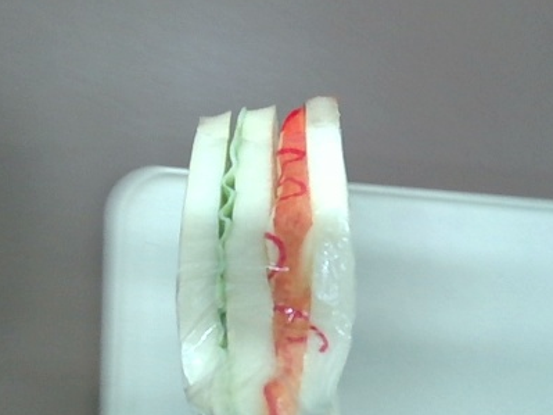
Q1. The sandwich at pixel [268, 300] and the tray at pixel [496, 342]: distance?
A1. 28.9 centimeters.

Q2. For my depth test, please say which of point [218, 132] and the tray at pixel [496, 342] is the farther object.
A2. The tray at pixel [496, 342].

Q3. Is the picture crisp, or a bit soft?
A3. A bit soft and grainy

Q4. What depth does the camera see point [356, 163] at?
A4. 35.7 centimeters.

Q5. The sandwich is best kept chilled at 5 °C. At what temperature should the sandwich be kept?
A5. 5 °C

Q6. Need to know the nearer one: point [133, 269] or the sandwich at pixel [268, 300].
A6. The sandwich at pixel [268, 300].

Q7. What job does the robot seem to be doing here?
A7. Handling a packaged sandwich near a tray

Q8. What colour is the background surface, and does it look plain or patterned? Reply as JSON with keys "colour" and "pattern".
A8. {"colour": "grey", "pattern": "plain"}

